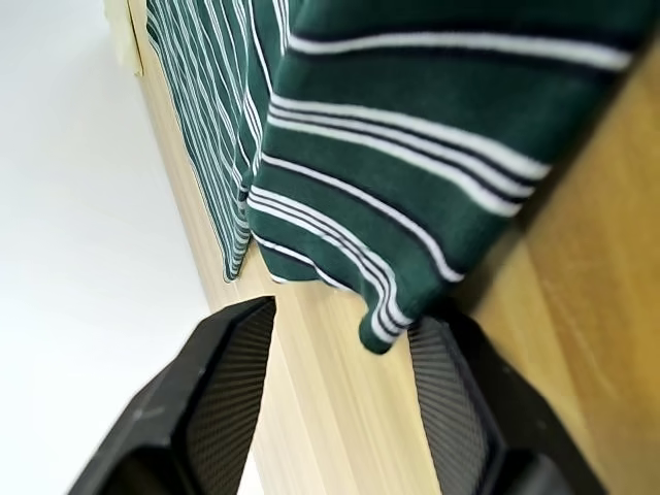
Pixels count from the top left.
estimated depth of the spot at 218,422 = 6.2cm
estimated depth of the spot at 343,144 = 8.8cm
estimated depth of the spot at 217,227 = 33.0cm
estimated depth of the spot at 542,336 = 7.2cm
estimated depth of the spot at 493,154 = 6.5cm
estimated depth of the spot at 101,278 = 55.3cm
